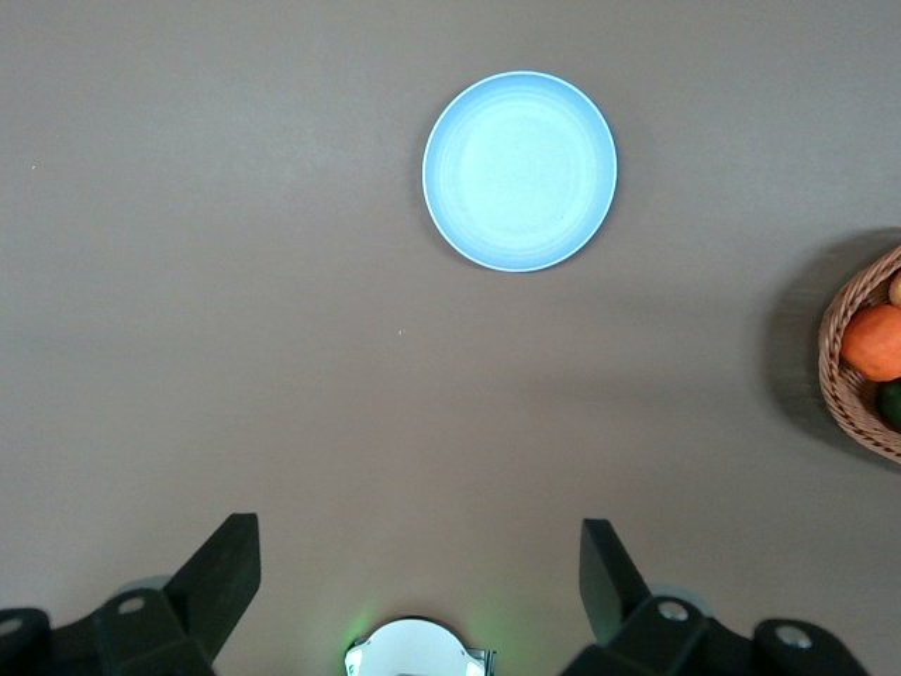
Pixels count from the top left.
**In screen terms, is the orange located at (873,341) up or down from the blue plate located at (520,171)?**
down

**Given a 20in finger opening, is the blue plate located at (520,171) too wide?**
no

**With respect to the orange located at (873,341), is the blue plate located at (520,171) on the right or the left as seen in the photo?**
left

